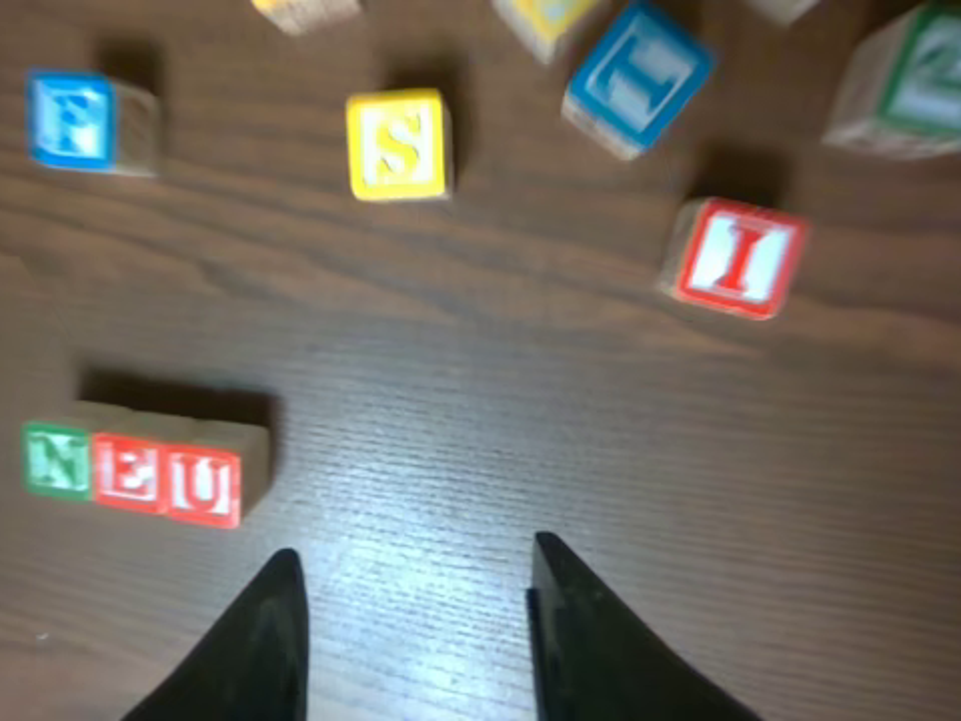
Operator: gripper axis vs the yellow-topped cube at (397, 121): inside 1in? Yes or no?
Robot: No
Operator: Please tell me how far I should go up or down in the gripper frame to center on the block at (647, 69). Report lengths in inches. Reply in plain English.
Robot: Move the gripper 2.7in up.
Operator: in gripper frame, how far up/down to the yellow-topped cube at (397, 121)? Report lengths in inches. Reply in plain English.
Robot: It's 2.1in up.
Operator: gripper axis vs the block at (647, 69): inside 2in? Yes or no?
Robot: No
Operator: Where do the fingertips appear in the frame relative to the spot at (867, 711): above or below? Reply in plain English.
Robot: In the frame, the fingertips are above the spot at (867, 711).
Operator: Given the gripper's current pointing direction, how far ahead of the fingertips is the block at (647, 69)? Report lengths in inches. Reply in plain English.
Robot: Approximately 5.2in.
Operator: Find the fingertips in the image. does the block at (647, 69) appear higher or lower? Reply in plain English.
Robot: In the image, the block at (647, 69) appears higher than the fingertips.
